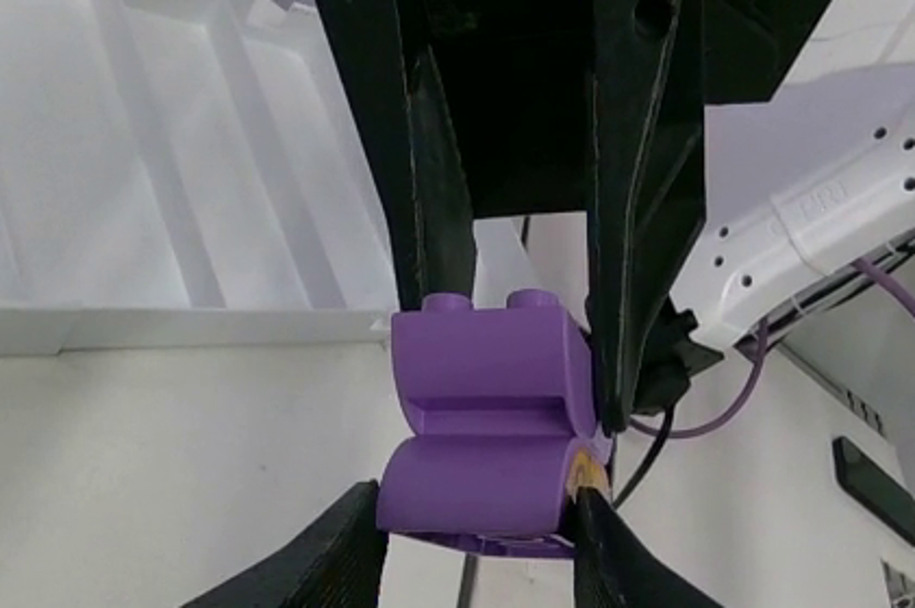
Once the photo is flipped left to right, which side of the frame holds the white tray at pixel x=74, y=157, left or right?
Right
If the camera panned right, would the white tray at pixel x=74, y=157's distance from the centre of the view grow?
Yes
